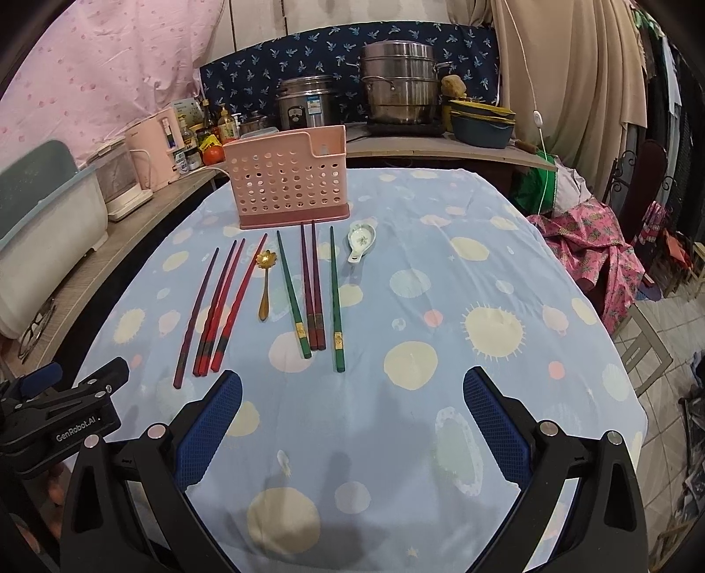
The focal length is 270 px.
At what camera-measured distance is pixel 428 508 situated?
0.455 ft

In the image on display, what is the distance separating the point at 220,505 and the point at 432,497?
0.505 feet

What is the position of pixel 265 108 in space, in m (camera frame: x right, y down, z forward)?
(-0.452, -0.947, 1.086)

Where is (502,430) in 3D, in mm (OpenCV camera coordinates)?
(50, 45, 75)

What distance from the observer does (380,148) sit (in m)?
0.697

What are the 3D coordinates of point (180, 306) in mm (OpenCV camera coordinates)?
(-223, 13, 300)

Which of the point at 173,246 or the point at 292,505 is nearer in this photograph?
the point at 292,505

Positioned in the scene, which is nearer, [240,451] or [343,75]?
[240,451]

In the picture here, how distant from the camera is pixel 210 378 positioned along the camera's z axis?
228 mm

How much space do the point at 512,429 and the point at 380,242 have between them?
31.6cm

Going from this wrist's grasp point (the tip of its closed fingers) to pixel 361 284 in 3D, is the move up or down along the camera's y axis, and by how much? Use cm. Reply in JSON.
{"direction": "up", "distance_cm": 5.1}

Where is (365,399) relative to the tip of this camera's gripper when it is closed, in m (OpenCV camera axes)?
(0.007, 0.046, 0.078)

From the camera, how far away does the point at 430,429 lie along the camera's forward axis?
0.606ft

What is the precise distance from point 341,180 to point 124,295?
0.401m

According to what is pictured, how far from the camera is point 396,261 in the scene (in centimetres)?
33.0

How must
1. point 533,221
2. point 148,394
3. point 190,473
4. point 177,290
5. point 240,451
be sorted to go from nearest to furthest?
point 190,473 < point 240,451 < point 148,394 < point 177,290 < point 533,221

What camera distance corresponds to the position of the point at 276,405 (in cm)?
20.7

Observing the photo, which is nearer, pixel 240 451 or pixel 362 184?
pixel 240 451

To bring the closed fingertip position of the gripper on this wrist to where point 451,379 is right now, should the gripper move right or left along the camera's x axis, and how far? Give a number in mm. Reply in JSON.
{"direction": "right", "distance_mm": 80}

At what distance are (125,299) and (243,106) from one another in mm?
1245

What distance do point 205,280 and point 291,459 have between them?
0.267 m

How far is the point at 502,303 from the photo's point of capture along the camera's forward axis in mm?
268

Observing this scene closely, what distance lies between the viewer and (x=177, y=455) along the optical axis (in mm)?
57

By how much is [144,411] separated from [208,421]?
211 mm

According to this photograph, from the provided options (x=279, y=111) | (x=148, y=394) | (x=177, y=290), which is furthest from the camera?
(x=279, y=111)

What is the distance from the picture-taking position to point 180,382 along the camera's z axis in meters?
0.223

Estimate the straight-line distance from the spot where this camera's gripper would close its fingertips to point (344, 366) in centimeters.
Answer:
10.5
